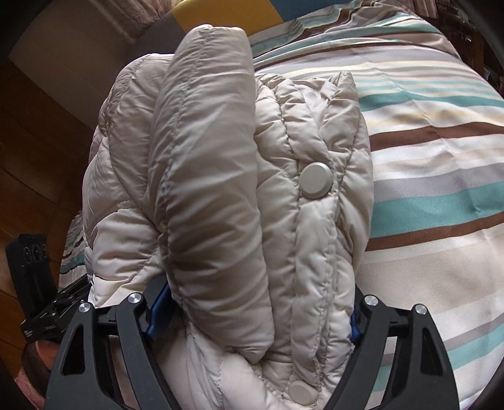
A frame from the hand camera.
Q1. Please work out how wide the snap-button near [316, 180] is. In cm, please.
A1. 1.4 cm

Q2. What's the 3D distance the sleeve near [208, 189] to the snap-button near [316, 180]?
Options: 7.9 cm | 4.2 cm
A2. 4.2 cm

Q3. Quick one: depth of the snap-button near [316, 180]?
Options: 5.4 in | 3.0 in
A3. 3.0 in

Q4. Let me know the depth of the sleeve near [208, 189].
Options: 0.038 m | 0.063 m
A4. 0.063 m

